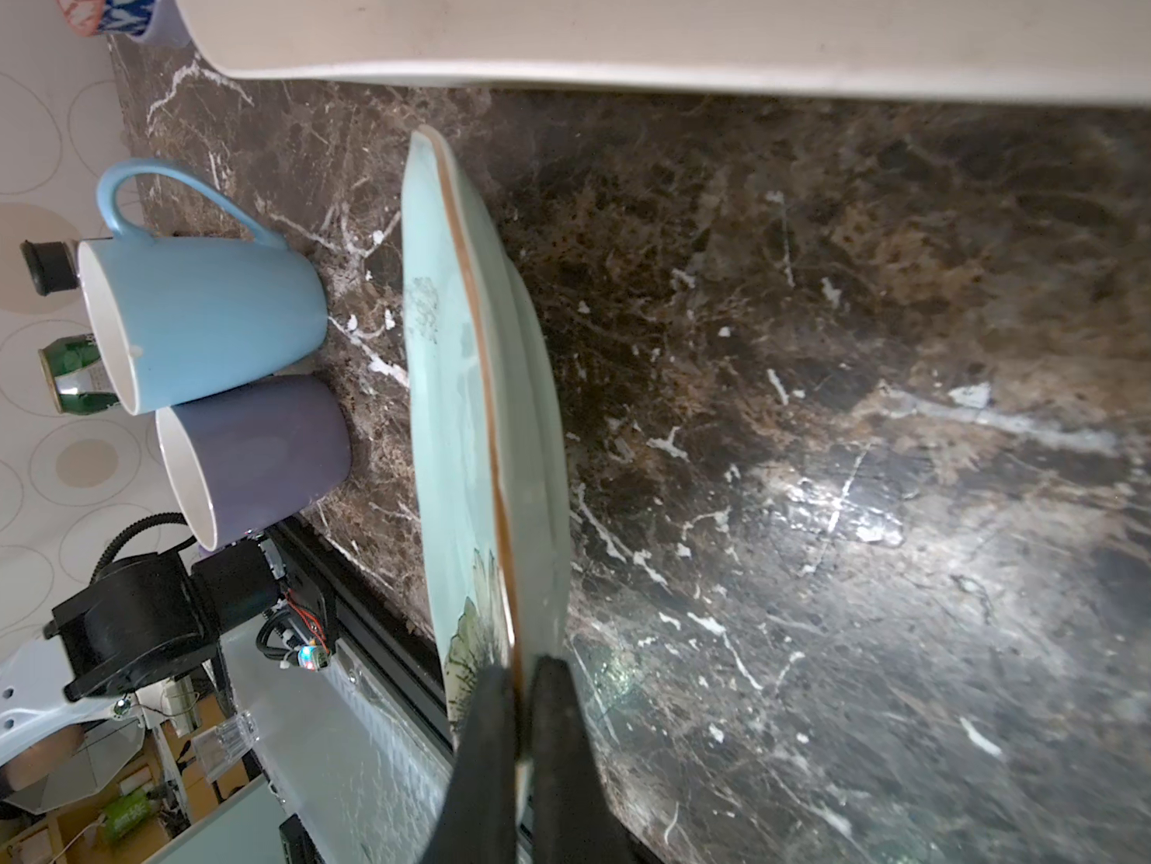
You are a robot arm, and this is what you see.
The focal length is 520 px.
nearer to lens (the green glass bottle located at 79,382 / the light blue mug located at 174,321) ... light blue mug
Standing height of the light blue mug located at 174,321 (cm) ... 10.3
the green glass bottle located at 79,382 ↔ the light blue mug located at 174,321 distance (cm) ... 27.5
